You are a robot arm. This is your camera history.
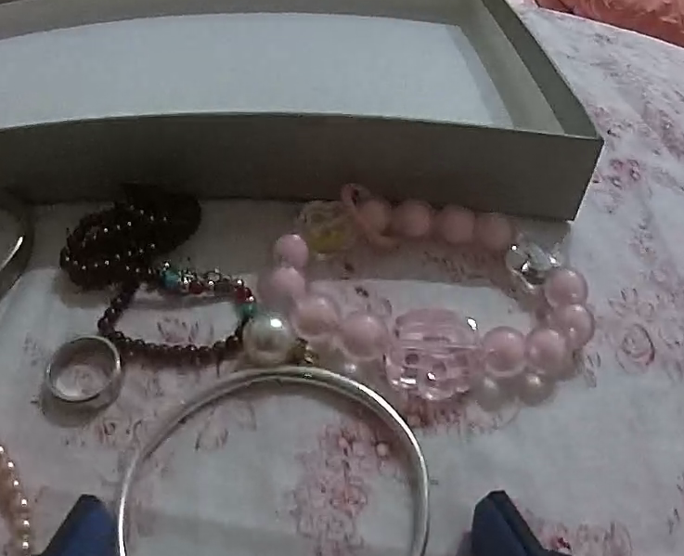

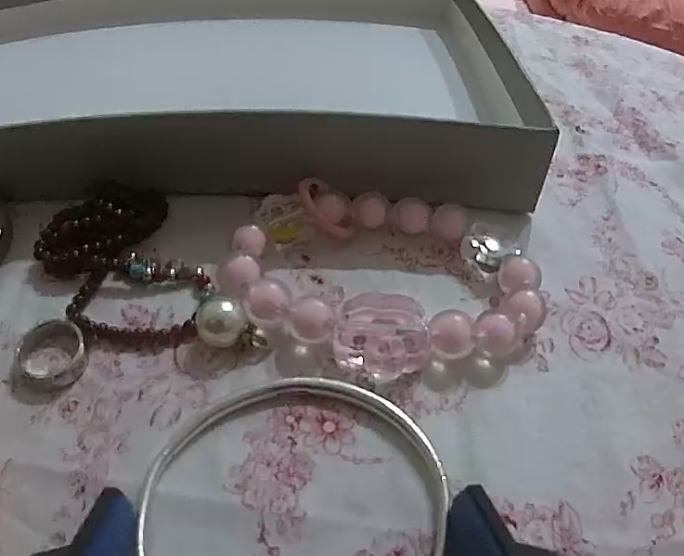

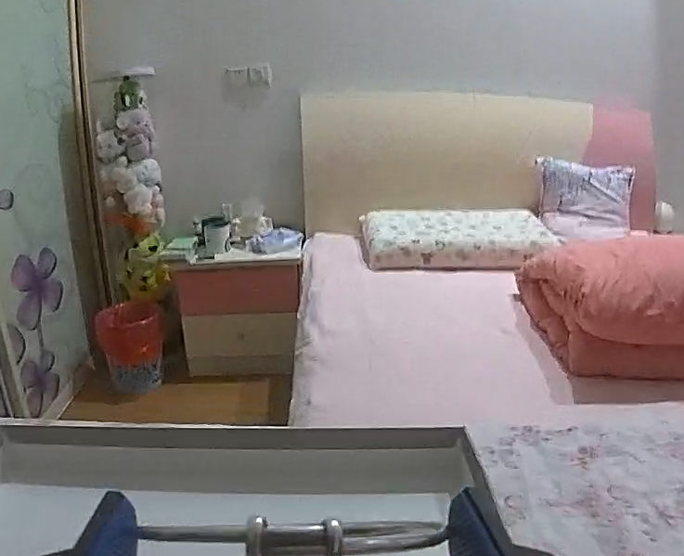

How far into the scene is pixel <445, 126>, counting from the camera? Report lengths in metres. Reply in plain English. Pixel <445, 126> lies at roughly 2.152 m from the camera.
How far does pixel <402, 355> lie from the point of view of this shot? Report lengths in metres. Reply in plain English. The depth of pixel <402, 355> is 1.259 m.
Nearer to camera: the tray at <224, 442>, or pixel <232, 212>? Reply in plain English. In this photo, of the tray at <224, 442> and pixel <232, 212>, the one closer to the camera is the tray at <224, 442>.
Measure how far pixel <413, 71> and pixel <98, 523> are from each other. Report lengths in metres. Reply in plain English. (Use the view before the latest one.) The direct distance between pixel <413, 71> and pixel <98, 523> works out to 0.252 m.
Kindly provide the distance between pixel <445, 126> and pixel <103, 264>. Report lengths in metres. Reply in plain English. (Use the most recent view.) distance from pixel <445, 126> to pixel <103, 264> is roughly 1.496 m
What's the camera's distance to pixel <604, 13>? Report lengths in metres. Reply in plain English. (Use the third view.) The range from the camera to pixel <604, 13> is 2.085 m.
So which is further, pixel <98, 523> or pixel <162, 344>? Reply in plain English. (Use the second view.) Out of pixel <98, 523> and pixel <162, 344>, the one further from the camera is pixel <162, 344>.
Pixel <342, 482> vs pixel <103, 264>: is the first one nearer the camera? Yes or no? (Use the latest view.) Yes.
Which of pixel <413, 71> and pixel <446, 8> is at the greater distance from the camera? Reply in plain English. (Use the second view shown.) Looking at pixel <413, 71> and pixel <446, 8>, the one further back is pixel <446, 8>.
